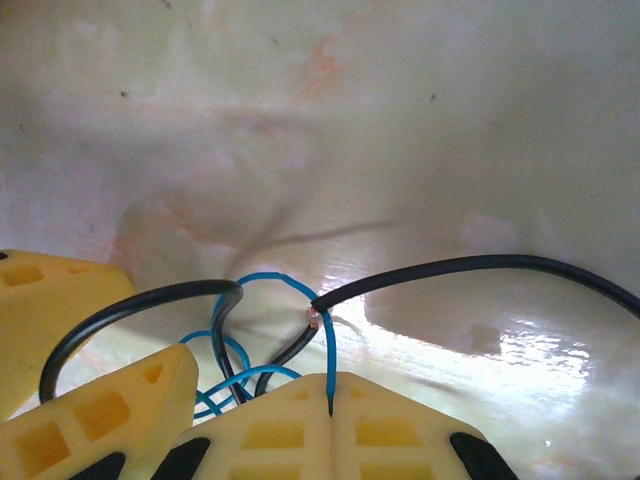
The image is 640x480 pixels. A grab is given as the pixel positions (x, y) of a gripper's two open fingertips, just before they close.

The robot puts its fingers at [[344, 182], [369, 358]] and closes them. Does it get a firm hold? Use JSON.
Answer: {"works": true}

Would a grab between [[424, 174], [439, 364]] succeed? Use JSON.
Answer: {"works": false, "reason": "misses"}

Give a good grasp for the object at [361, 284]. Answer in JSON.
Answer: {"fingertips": [[367, 223], [383, 323]]}

